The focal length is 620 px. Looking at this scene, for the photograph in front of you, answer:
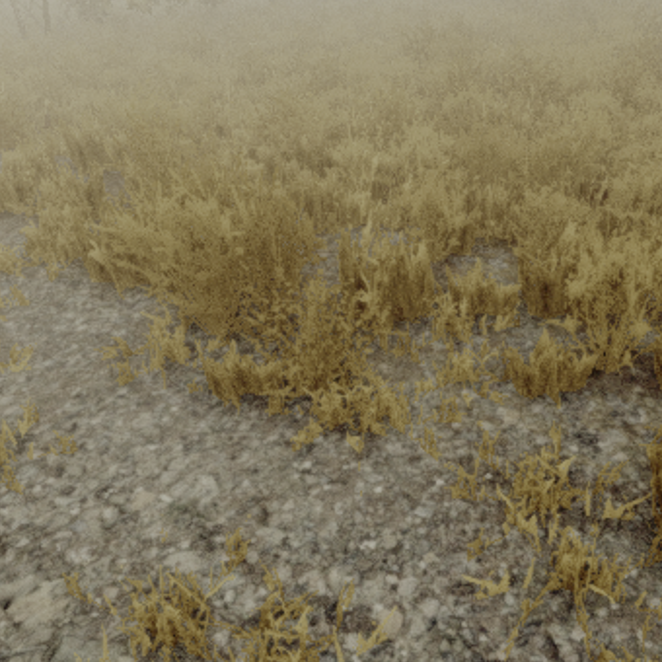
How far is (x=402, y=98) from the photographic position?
554 centimetres

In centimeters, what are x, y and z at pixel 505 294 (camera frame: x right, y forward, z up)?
(89, 303, 18)

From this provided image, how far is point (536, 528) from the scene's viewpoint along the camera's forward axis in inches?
76.7

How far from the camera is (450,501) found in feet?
7.03

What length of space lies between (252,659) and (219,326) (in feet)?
5.35

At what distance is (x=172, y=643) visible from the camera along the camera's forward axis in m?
1.77

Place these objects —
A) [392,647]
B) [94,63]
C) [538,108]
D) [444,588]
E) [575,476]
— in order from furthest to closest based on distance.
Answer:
[94,63] → [538,108] → [575,476] → [444,588] → [392,647]

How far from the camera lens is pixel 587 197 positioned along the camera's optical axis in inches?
176

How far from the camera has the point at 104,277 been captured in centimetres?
384

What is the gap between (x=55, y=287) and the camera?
3856 millimetres

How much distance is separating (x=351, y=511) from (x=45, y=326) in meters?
2.13

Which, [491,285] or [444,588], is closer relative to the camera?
[444,588]

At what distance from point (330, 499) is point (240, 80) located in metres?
8.19

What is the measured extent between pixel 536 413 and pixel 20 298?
113 inches

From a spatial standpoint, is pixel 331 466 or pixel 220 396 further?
pixel 220 396

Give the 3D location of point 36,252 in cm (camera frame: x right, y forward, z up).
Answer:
(-180, 407, 50)

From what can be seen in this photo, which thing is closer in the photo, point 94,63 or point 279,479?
point 279,479

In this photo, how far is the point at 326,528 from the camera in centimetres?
211

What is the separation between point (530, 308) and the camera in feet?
10.2

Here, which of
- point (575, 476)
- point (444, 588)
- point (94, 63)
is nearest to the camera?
point (444, 588)

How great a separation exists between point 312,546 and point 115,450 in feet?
3.12

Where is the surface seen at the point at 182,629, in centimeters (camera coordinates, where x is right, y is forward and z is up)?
(-39, 177, -81)

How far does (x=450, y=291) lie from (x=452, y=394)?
2.46ft
